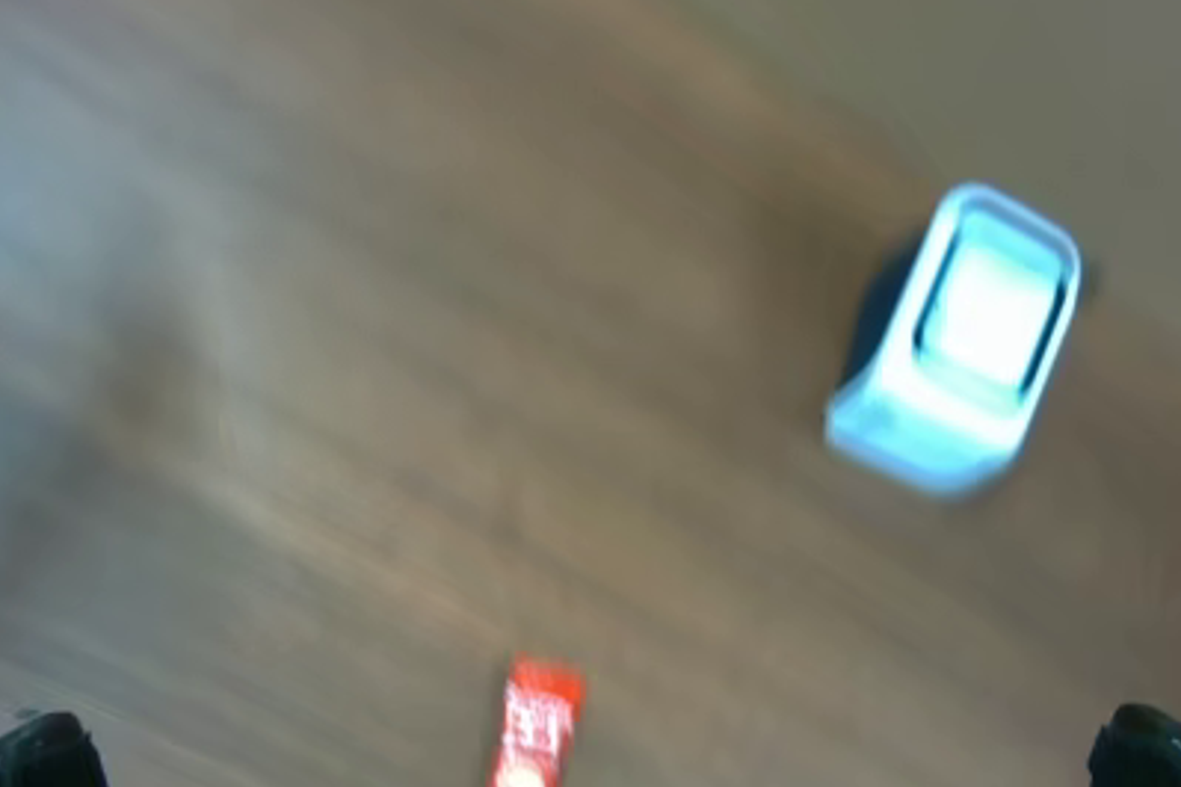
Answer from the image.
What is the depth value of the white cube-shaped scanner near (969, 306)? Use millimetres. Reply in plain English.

From where the picture was taken, the white cube-shaped scanner near (969, 306) is about 480 millimetres away.

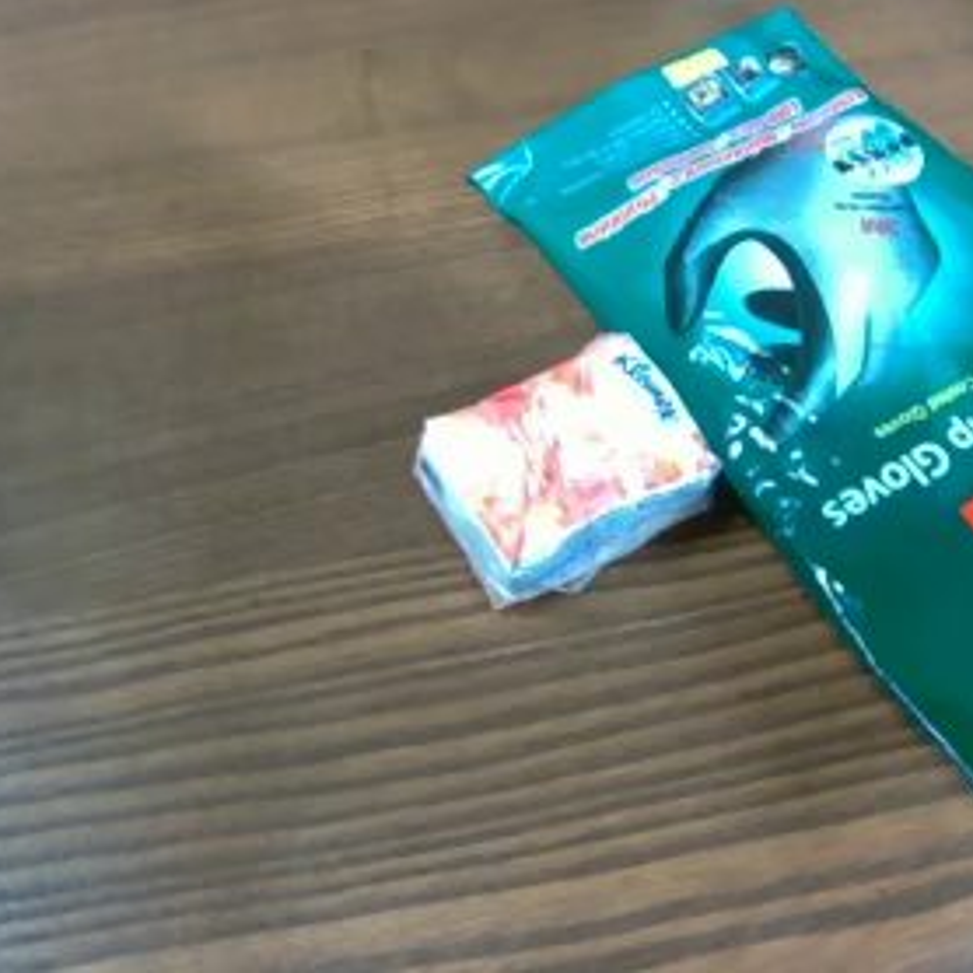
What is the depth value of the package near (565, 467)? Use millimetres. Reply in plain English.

From where the picture was taken, the package near (565, 467) is about 306 millimetres away.

